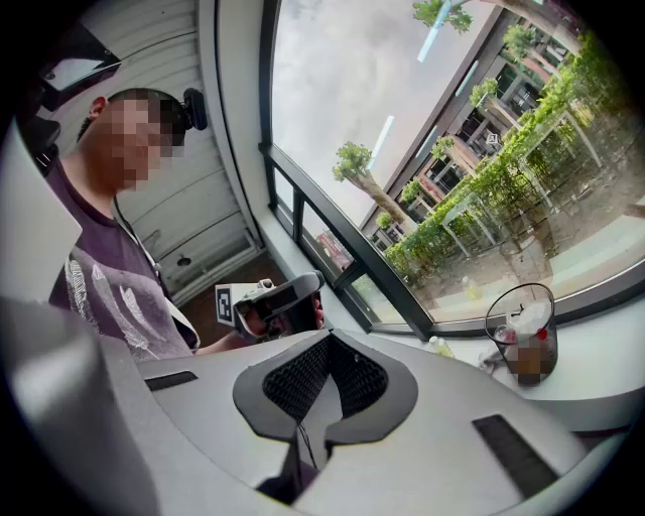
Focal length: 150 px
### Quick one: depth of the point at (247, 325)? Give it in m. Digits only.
0.190

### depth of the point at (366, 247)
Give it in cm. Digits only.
78.6

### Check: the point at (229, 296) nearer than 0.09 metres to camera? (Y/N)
N

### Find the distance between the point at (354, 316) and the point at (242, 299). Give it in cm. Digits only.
145.9

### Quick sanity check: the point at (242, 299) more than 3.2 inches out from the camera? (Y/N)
Y

